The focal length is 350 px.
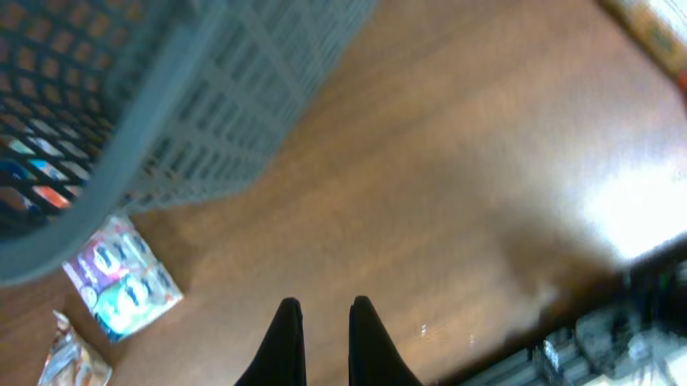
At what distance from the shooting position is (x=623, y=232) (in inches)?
14.68

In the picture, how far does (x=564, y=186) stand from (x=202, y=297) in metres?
0.442

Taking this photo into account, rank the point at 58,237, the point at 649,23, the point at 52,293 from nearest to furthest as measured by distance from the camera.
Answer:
the point at 58,237 < the point at 649,23 < the point at 52,293

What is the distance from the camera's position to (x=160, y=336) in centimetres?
43.2

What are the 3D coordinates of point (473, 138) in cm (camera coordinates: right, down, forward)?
(14.7, -6.3, 39.7)

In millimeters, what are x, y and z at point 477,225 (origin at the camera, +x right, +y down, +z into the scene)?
(149, 35, 392)

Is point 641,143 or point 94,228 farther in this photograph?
point 641,143

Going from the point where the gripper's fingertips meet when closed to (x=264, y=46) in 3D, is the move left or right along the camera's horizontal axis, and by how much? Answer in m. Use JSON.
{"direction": "left", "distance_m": 0.050}

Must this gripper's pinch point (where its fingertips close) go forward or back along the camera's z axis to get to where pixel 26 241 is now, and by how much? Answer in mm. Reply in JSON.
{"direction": "forward", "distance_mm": 55}

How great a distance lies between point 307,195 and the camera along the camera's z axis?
0.417 m

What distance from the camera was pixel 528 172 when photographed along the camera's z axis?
0.388m

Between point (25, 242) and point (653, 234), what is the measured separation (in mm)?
518

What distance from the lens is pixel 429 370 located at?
1.282ft

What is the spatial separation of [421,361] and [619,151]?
31.9 centimetres

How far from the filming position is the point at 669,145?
0.371m

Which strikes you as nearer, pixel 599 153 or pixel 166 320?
pixel 599 153

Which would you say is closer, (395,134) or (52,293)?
(395,134)

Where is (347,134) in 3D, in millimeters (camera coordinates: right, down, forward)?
(3, -71, 415)

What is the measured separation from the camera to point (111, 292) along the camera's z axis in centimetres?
37.6

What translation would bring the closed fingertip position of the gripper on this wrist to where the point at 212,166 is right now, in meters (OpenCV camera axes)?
(-0.098, -0.054, 0.163)

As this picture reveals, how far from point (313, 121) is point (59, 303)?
40.9 cm

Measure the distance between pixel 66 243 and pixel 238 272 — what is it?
28.6cm

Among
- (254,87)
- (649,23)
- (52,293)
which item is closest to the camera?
(254,87)

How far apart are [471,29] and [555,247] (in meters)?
0.264

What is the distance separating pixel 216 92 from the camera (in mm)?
202

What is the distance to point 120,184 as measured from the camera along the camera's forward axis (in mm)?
147

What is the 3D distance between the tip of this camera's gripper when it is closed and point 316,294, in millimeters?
328
